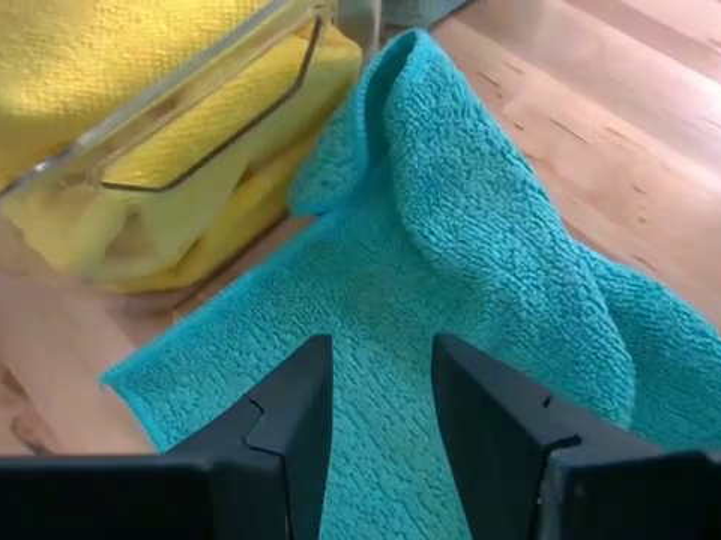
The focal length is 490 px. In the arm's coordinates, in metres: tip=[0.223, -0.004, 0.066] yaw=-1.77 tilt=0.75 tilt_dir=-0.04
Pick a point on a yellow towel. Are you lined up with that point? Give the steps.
Yellow towel: pixel (27, 66)
Where the gripper would land if lowered straight down: (400, 403)
Gap right in the picture ≈ -0.080 m
Gap up in the picture ≈ 0.063 m
Picture right, in the arm's axes = (cos(yaw), sin(yaw)) = (cos(-1.77), sin(-1.77)) = (-0.198, -0.980)
Picture up, in the arm's axes = (-sin(yaw), cos(yaw)) = (0.980, -0.198)
Move = gap right × picture right + gap up × picture up = -0.080 × (-0.198, -0.980) + 0.063 × (0.980, -0.198) = (0.078, 0.066) m
Goal = tip + move = (0.223, -0.004) + (0.078, 0.066) = (0.301, 0.062) m
Distance to move = √(0.078² + 0.066²) = 0.102 m
Lined up (within 0.02 m)? 0.102 ≥ 0.02, so no
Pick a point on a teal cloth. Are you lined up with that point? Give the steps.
Teal cloth: pixel (439, 252)
Where the gripper would land if lowered straight down: (400, 403)
Gap right in the picture ≈ 0.017 m
Gap up in the picture ≈ 0.051 m
Picture right, in the arm's axes = (cos(yaw), sin(yaw)) = (cos(-1.77), sin(-1.77)) = (-0.198, -0.980)
Picture up, in the arm's axes = (-sin(yaw), cos(yaw)) = (0.980, -0.198)
Move = gap right × picture right + gap up × picture up = 0.017 × (-0.198, -0.980) + 0.051 × (0.980, -0.198) = (0.047, -0.027) m
Goal = tip + move = (0.223, -0.004) + (0.047, -0.027) = (0.270, -0.031) m
Distance to move = √(0.047² + (-0.027)²) = 0.054 m
Lined up (within 0.02 m)? 0.054 ≥ 0.02, so no
